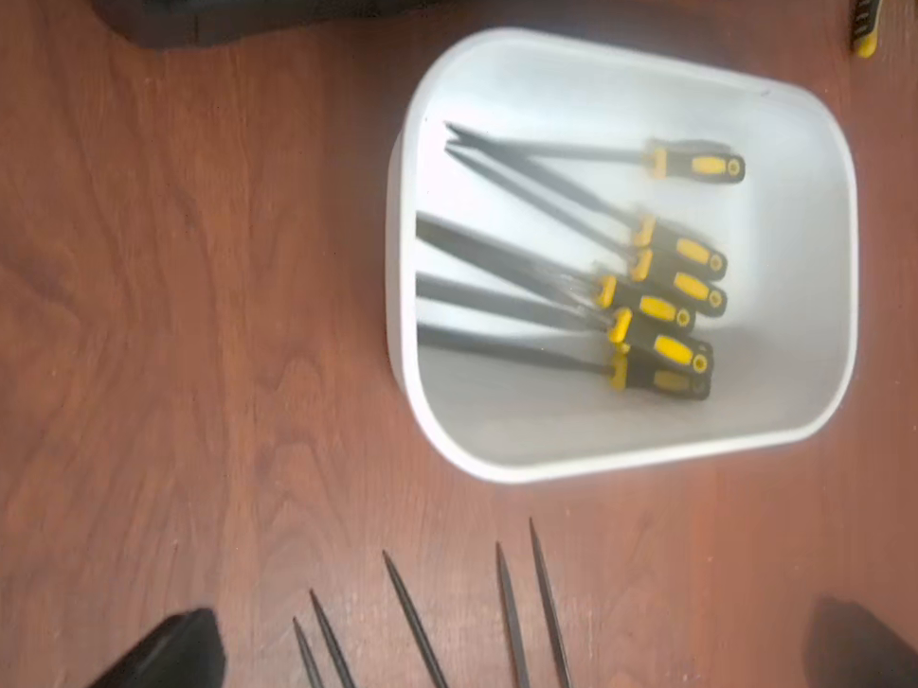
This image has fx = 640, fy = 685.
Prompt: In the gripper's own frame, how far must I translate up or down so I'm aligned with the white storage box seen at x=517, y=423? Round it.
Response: Down: 10 cm.

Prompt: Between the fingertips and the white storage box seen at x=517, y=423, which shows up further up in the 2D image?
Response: The white storage box seen at x=517, y=423.

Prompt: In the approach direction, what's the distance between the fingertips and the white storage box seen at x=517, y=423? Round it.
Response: About 17 cm.

